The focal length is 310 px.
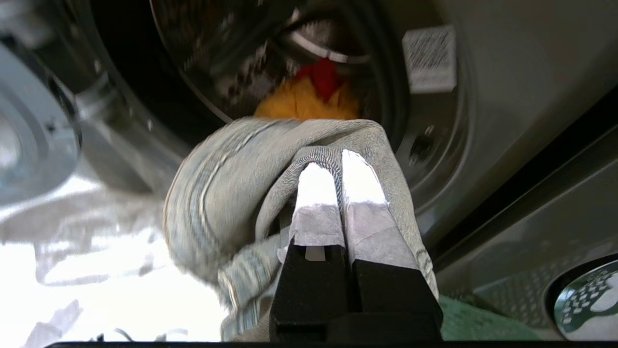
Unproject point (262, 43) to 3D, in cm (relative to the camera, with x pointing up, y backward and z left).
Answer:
(33.5, -78.6, 12.6)

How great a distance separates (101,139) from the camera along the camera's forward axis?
53.3cm

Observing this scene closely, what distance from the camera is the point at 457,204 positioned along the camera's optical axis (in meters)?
0.408

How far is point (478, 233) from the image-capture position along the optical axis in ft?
1.391

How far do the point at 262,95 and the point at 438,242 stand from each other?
531 mm

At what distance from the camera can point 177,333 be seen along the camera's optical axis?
2.484 feet

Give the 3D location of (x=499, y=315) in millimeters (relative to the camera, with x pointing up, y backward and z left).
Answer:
(-239, -529, -323)

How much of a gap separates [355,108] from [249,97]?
0.847 feet

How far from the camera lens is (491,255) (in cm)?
43.3

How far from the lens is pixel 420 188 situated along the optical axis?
0.414 metres

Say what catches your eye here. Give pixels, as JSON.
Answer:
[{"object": "grey-green garment", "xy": [232, 183]}]

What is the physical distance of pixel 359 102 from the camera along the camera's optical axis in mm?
736

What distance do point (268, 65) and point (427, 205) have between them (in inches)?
23.15

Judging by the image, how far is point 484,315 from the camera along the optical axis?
21.55 inches
